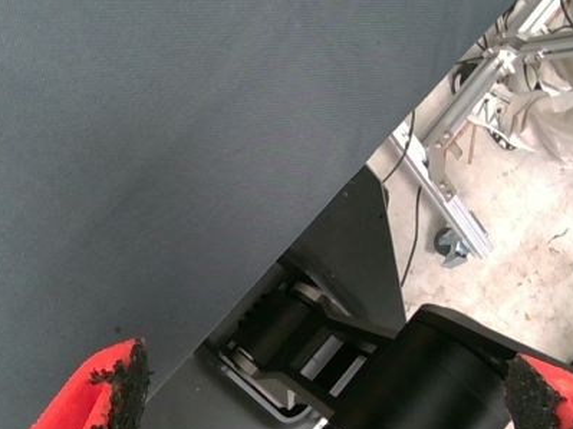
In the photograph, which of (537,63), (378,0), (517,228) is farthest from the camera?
(517,228)

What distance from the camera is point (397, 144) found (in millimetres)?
1213

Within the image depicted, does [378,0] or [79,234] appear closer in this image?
[79,234]

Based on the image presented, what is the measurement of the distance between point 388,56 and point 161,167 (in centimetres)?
11.0

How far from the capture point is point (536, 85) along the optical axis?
135.7cm

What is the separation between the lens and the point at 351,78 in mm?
235

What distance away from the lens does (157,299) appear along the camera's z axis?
208 millimetres

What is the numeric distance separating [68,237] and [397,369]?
1.253 feet

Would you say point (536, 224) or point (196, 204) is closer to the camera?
point (196, 204)

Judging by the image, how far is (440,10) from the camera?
25.2 cm

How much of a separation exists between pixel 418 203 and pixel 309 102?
1.203 metres

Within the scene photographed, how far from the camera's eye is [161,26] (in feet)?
0.645

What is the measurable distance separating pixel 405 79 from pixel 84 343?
0.171 metres

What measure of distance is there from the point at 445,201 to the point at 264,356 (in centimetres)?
63.8

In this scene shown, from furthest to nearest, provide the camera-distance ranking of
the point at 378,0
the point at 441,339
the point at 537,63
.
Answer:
the point at 537,63, the point at 441,339, the point at 378,0

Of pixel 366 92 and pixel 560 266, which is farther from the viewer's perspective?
pixel 560 266

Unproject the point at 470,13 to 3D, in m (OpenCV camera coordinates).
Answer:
(0.084, -0.092, 0.260)

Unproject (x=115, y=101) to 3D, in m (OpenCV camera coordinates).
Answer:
(-0.059, -0.039, 0.192)

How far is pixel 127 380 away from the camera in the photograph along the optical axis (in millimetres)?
86

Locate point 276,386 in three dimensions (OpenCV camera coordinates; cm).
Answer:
(-1.5, 25.3, 81.1)

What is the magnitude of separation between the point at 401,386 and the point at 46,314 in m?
0.370

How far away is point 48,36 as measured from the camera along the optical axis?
7.07 inches

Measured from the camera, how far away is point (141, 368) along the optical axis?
0.095 m
